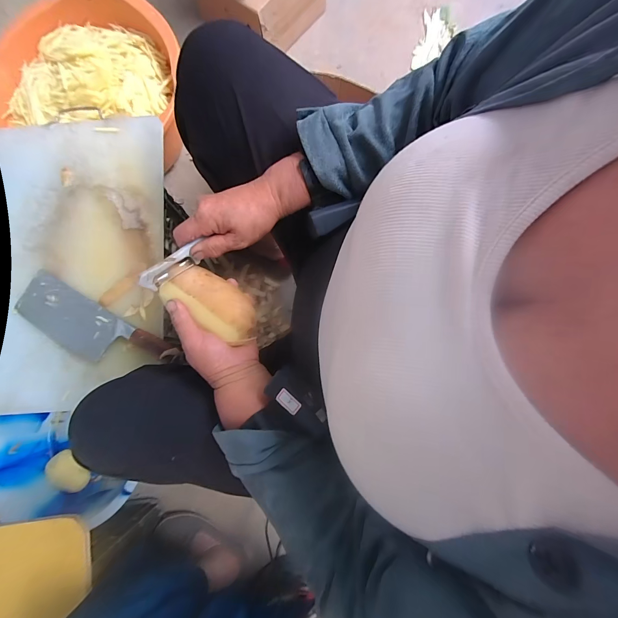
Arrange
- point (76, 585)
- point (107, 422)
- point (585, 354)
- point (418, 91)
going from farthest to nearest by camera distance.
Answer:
point (76, 585) → point (107, 422) → point (418, 91) → point (585, 354)

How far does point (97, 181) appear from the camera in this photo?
0.58 metres

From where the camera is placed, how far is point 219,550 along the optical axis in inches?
25.42

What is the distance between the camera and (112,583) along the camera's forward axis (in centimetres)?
47.9

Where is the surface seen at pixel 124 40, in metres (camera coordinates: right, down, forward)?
(-0.464, -0.673, 0.758)

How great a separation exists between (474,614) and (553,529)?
0.246ft

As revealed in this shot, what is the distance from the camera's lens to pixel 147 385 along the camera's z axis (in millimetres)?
359

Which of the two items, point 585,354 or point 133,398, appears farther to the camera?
point 133,398

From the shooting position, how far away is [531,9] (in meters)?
0.20

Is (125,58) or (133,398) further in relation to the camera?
(125,58)

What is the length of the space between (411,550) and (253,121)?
424 millimetres

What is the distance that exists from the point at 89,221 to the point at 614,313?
73.1 cm

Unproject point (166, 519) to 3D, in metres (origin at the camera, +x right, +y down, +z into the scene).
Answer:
(-0.335, 0.494, 0.697)

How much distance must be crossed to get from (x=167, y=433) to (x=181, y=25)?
1314 mm

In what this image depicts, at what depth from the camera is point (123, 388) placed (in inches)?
13.96

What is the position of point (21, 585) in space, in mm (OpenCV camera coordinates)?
(-475, 458, 487)

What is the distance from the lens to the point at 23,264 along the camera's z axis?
0.57 m

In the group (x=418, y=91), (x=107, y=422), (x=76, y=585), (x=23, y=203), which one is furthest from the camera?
(x=23, y=203)

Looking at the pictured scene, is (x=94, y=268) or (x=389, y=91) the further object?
(x=94, y=268)

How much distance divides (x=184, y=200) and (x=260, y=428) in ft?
2.53

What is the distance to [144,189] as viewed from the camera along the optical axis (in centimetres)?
57.9

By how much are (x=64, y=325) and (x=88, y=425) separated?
0.31m

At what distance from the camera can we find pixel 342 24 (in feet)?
3.07
